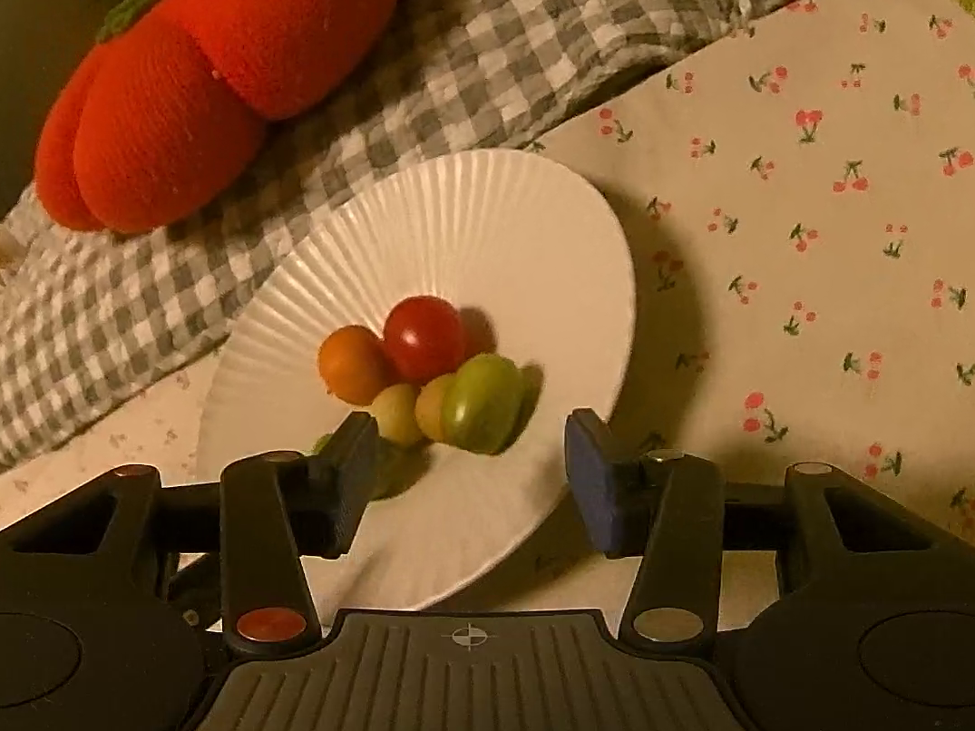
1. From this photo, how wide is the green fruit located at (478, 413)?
The green fruit located at (478, 413) is roughly 26 millimeters across.
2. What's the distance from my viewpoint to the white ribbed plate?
In camera coordinates, the white ribbed plate has a depth of 283 millimeters.
